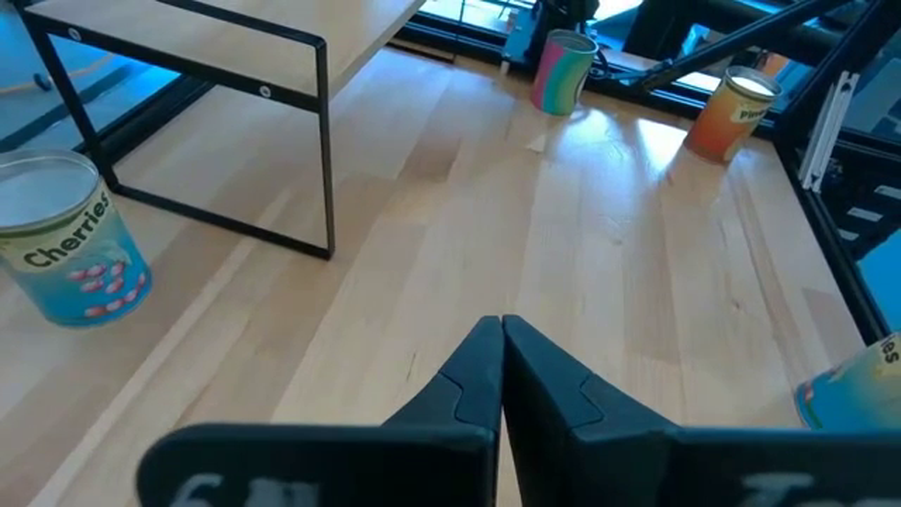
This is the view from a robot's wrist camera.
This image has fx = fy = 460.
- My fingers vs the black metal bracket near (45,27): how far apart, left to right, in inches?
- In the left-right direction, the black metal bracket near (45,27) is displaced from the claw by 10.7 in left.
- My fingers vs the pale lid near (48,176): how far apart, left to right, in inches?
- In the left-right direction, the pale lid near (48,176) is displaced from the claw by 9.9 in left.
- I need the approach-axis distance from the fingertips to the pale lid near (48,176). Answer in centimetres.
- Measured along the approach axis, the fingertips are short of the pale lid near (48,176) by 17.1 cm.
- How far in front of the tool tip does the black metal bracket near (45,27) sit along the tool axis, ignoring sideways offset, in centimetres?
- In the gripper's forward direction, the gap from the tips to the black metal bracket near (45,27) measures 22.3 cm.
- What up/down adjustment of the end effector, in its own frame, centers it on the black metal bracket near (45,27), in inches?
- For the arm to point straight at the black metal bracket near (45,27), its up/down shift in the gripper's frame is 3.8 in up.
